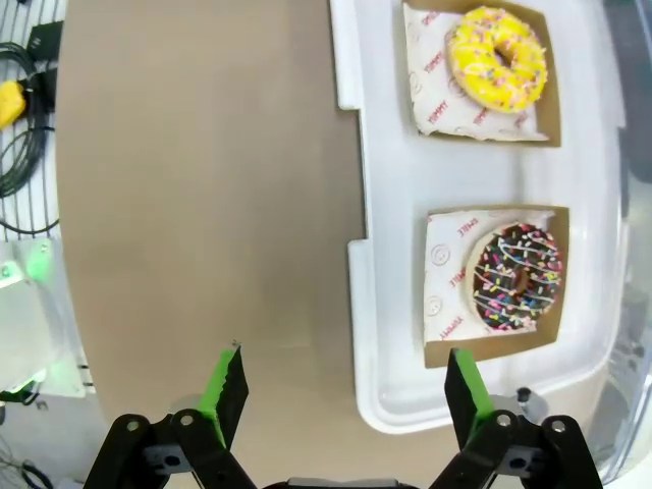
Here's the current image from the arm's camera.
Of point <394, 306> and point <337, 42>, the one sitting further away is point <394, 306>.
Measured from the camera, the closer of point <127, 379> and point <58, 124> is point <58, 124>.
From where the picture was taken, point <108, 129> is about 25.8 cm away.
The estimated depth of point <224, 37> from the camera is 25.6 cm.
The distance of point <394, 306> from point <58, 124> is about 33.5 cm.
